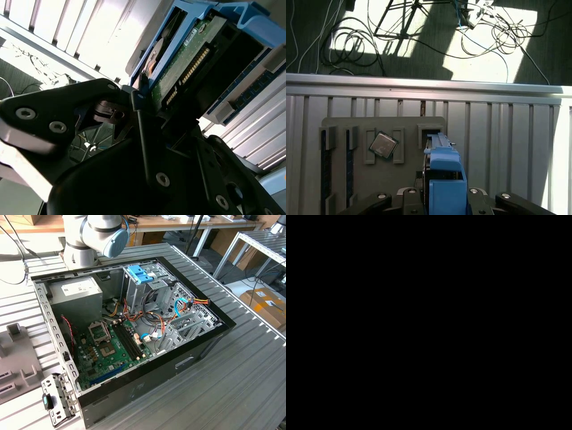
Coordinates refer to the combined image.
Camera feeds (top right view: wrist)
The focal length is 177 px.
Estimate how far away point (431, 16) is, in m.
1.175
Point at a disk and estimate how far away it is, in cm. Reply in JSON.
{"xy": [444, 179], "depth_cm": 11.1}
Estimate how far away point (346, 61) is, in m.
1.138
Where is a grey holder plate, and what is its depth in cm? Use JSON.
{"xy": [407, 123], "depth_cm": 30.0}
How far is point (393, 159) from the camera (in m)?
0.289
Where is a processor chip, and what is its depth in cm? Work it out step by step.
Location: (383, 144)
Edge pixels: (374, 139), (393, 151)
Size in pixels = sqrt((393 - 374)^2 + (151 - 139)^2) = 22 px
Real size: about 3.7 cm
Depth = focal length * real size / size in pixels = 177 * 3.7 / 22 = 29.8 cm
